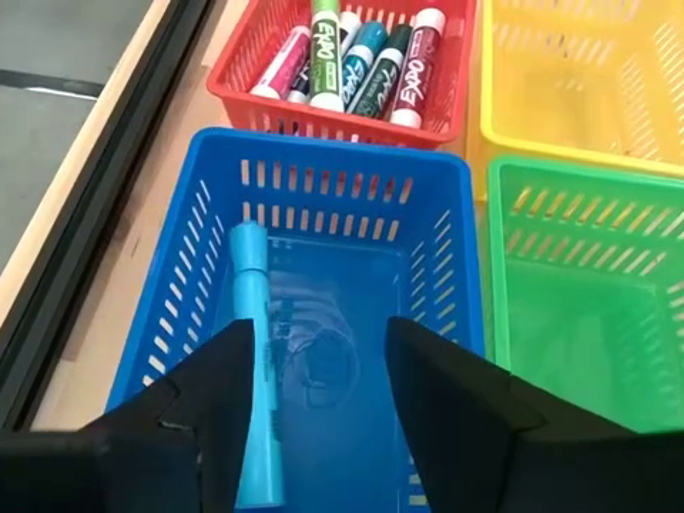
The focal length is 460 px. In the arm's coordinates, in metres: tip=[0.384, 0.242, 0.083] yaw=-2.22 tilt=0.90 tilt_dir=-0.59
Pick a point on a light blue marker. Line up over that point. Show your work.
Light blue marker: pixel (261, 468)
Spot straight below the gripper: (322, 425)
Error right in the picture ≈ -0.023 m
Error up in the picture ≈ -0.018 m
Picture right, in the arm's axes = (cos(yaw), sin(yaw)) = (cos(-2.22), sin(-2.22)) = (-0.605, -0.797)
Picture up, in the arm's axes = (-sin(yaw), cos(yaw)) = (0.797, -0.605)
Move = error right · picture right + error up · picture up = -0.023 · (-0.605, -0.797) + (-0.018) · (0.797, -0.605) = (0.000, 0.029) m
Goal = tip + move = (0.384, 0.242) + (0.000, 0.029) = (0.384, 0.271) m
Distance to move = √(0.000² + 0.029²) = 0.029 m
Lined up already (within 0.02 m)? 0.029 ≥ 0.02, so no
